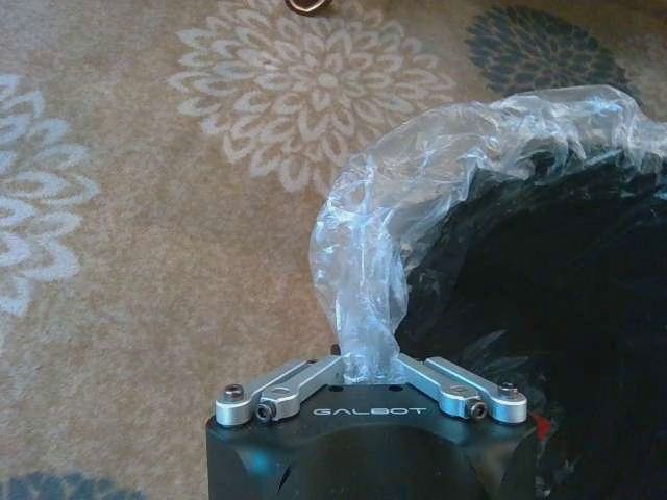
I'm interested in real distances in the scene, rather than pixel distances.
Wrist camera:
[request] distance from the spot at (229,80) to the spot at (71,259)?
[reply] approximately 33.4 cm
[request] Is the spot at (229,80) farther from the camera than the spot at (71,259), or is it the other way around?
[reply] the spot at (229,80)
[request] Distance of the spot at (68,331) from the lens?
[reply] approximately 40.7 cm
[request] From where this photo was taken, how far away is the spot at (181,83)?
[reply] approximately 57.7 cm
[request] Need depth of the spot at (69,452) from the camera.
[reply] approximately 36.4 cm
